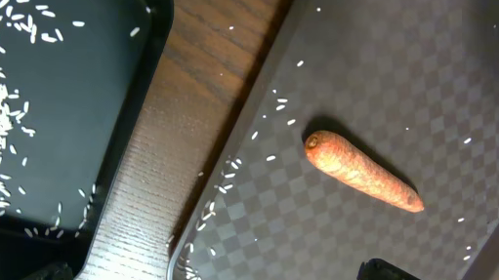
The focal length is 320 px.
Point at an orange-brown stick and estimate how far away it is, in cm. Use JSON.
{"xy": [336, 158], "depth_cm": 21.2}
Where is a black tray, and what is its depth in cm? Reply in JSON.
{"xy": [80, 76], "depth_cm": 18.7}
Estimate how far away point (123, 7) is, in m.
0.182
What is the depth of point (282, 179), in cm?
23.4
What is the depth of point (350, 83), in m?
0.225
